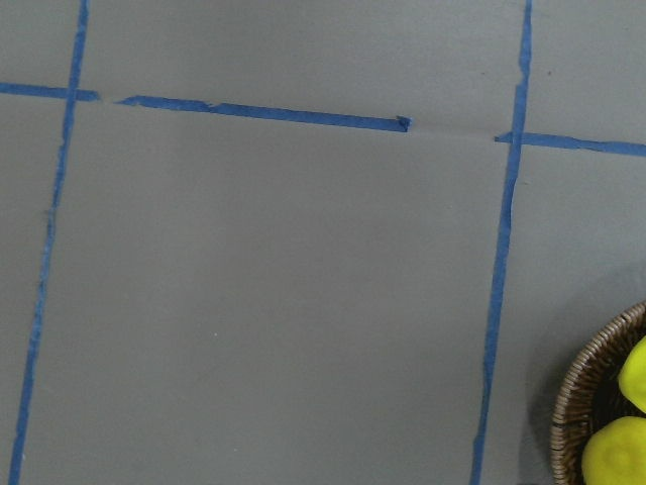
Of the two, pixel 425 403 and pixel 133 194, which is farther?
pixel 133 194

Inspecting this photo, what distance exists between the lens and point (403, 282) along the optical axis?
39.6 centimetres

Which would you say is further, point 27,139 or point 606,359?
point 27,139

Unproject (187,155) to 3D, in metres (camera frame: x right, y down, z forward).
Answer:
(-0.122, -0.076, 0.414)

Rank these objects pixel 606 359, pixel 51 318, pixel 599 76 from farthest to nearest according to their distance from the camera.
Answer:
1. pixel 51 318
2. pixel 599 76
3. pixel 606 359

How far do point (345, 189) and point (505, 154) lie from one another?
0.137 m

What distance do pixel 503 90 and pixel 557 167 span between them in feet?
0.260

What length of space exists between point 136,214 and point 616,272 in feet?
1.349

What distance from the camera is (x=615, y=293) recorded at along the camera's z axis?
38.2 centimetres

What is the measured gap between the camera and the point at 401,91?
402 mm

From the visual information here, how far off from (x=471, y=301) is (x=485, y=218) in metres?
0.070

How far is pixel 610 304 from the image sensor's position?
0.382 m

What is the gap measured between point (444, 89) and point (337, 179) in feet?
0.391

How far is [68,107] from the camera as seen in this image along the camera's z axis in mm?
424

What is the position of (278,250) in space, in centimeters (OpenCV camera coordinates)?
(-4.0, 0.8, 40.6)

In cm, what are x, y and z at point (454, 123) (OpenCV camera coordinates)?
(11.1, -10.0, 39.8)

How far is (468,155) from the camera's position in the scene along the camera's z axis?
39.6 centimetres

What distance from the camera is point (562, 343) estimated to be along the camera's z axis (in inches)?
15.11

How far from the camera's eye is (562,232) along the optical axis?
388 mm

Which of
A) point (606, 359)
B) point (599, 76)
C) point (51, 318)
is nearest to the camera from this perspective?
point (606, 359)

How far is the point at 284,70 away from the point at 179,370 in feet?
0.915

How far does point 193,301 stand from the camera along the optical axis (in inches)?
16.12
